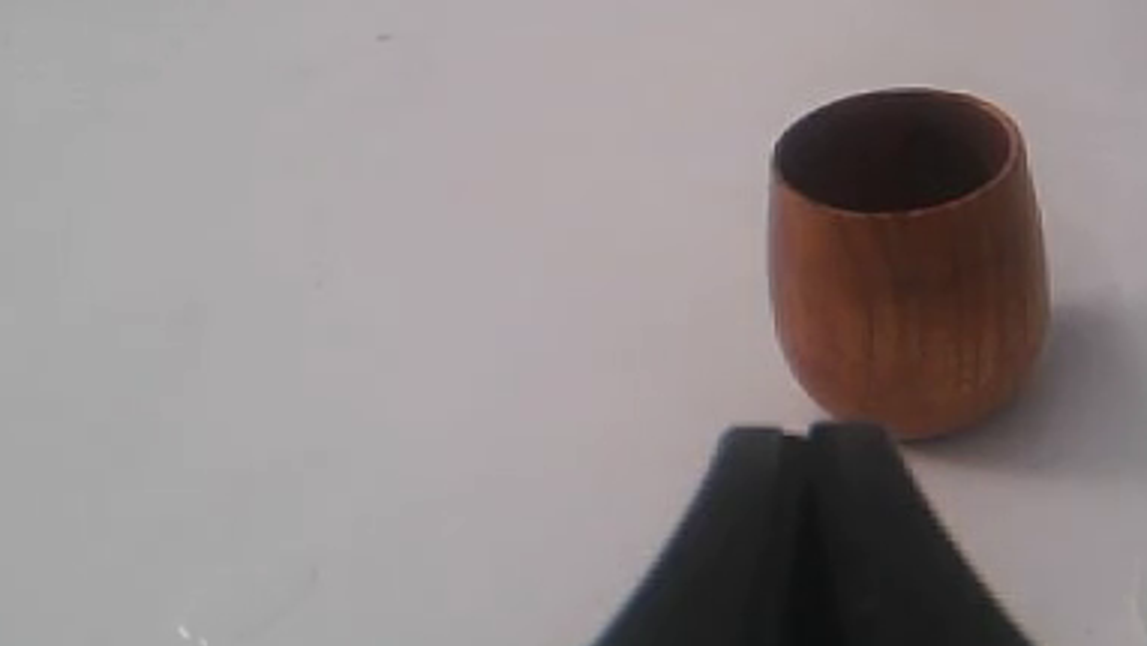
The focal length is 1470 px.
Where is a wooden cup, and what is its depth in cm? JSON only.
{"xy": [908, 232], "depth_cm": 35.7}
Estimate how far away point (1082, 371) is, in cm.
41.5
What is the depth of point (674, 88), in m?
0.60
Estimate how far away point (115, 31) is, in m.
0.72
